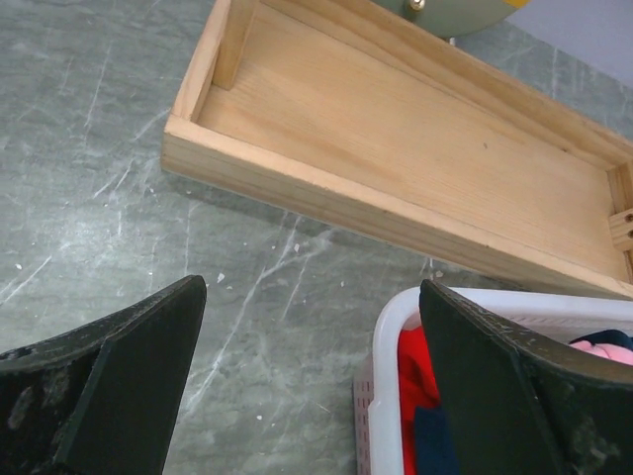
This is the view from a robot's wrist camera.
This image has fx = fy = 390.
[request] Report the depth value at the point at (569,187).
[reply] 49.7 centimetres
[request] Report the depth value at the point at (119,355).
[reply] 8.6 centimetres
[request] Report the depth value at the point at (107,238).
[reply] 26.4 centimetres
